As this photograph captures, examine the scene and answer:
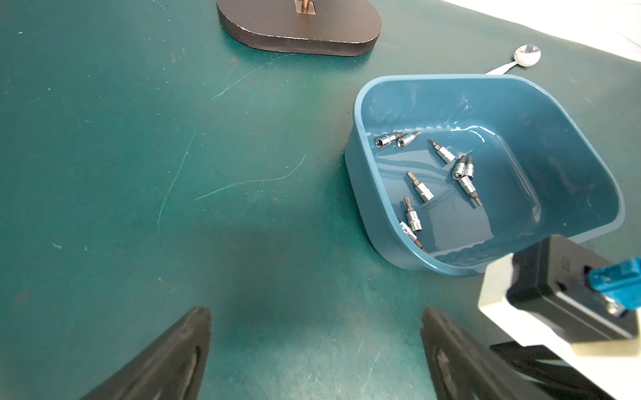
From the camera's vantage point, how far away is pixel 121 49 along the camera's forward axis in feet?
0.763

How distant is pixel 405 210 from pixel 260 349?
0.167 m

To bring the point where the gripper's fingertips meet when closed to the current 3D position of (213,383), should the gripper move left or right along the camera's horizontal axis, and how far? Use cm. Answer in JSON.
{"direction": "left", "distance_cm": 6.8}

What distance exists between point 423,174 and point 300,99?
156mm

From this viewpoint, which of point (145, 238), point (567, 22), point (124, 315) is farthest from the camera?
point (567, 22)

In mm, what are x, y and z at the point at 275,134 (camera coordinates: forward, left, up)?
(229, 43, 58)

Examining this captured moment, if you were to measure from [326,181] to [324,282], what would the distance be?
88 millimetres

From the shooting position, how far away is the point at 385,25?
34.1cm

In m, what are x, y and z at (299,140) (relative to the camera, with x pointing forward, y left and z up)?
(0.232, 0.018, 0.053)

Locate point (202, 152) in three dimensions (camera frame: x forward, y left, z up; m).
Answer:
(0.207, 0.106, 0.037)

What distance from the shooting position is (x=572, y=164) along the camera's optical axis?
223 mm

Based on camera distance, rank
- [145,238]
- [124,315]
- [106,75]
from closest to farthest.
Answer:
[124,315]
[145,238]
[106,75]

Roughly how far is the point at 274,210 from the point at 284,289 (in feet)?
0.206

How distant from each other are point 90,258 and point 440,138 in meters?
0.344

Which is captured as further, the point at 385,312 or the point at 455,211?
the point at 455,211

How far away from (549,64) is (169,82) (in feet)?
1.963

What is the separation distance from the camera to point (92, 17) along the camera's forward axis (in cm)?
24.1

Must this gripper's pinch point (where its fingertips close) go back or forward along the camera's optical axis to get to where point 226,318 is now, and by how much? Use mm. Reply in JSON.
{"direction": "forward", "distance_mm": 66}

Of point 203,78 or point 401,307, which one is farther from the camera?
point 203,78

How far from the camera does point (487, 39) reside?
387mm

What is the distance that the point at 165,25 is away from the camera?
257 millimetres

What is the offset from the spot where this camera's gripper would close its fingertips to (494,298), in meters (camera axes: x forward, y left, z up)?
(0.016, -0.088, 0.002)

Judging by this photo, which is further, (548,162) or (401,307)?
(548,162)

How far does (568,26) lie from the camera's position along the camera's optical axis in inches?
18.14

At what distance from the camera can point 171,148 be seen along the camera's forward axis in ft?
0.665

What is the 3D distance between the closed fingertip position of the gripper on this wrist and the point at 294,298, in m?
0.086

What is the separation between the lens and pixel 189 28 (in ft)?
0.861
